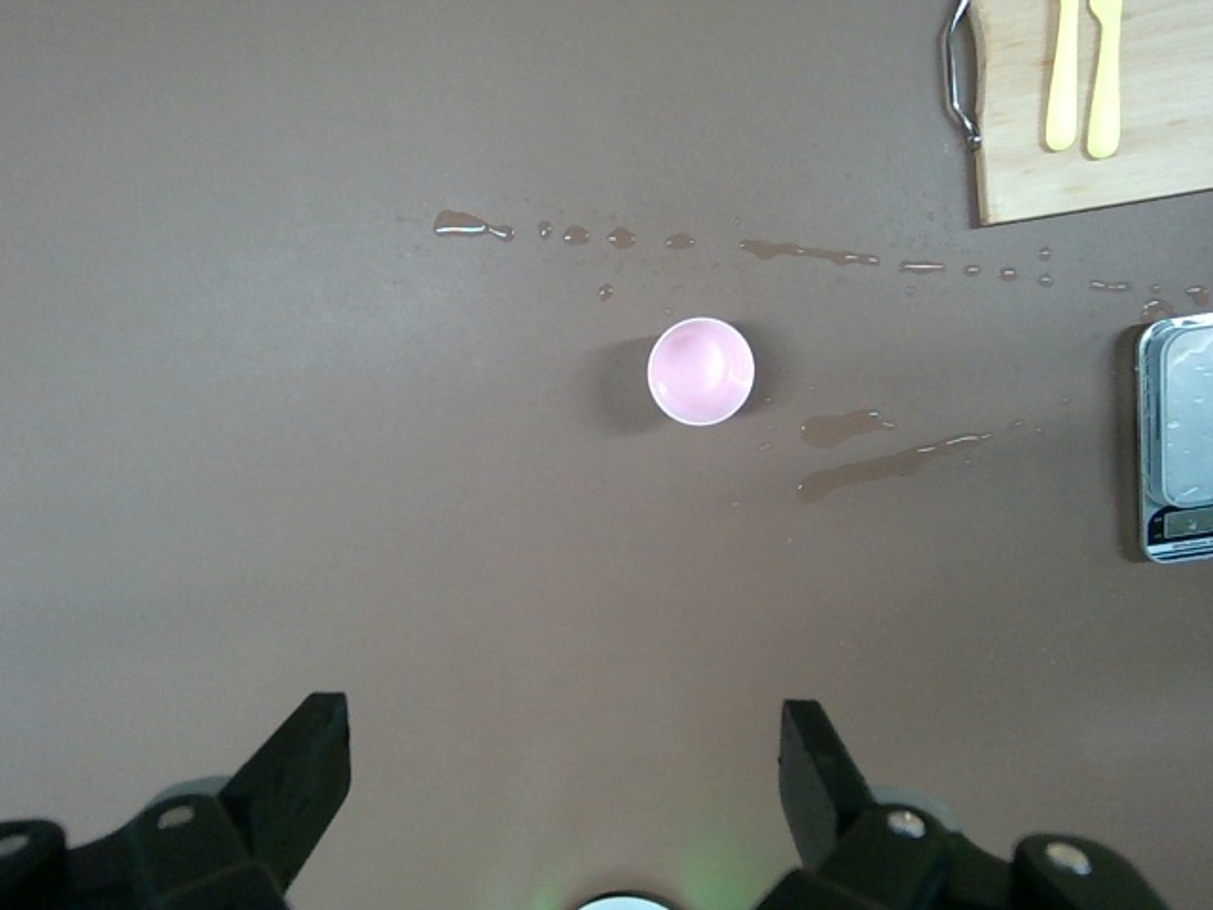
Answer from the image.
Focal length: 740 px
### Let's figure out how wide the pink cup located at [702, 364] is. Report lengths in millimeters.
I'd put it at 82 mm.

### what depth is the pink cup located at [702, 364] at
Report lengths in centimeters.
59.4 cm, roughly.

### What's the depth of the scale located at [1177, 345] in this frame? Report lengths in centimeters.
Close to 56.3 cm.

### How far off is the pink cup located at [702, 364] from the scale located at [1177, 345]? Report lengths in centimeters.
They're about 36.6 cm apart.

